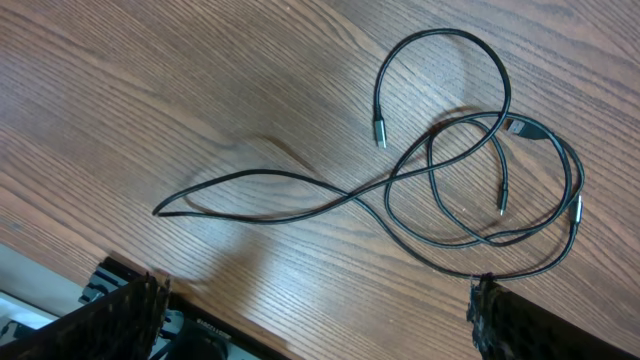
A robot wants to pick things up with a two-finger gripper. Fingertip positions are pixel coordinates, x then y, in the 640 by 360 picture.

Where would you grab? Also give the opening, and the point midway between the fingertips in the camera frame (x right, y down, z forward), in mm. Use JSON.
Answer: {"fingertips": [[480, 116], [507, 127]], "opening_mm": 31, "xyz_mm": [173, -59, 325]}

